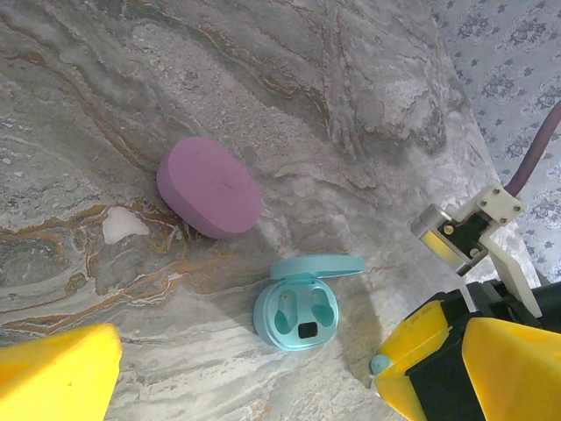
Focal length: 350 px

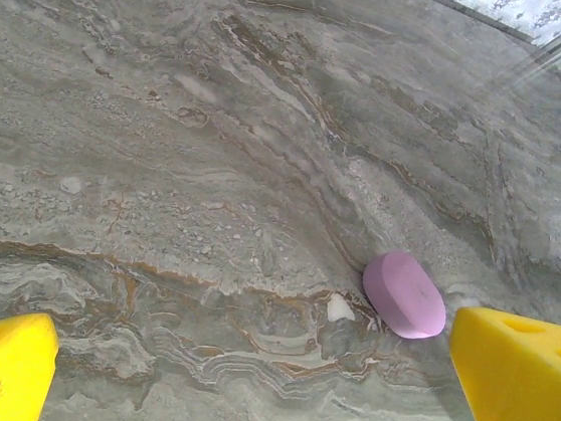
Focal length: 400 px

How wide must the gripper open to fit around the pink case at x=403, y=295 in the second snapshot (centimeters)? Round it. approx. 6 centimetres
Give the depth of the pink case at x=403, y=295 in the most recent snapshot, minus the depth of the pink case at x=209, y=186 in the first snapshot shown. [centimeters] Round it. 7 centimetres
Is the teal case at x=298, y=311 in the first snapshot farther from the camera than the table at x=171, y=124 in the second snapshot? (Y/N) N
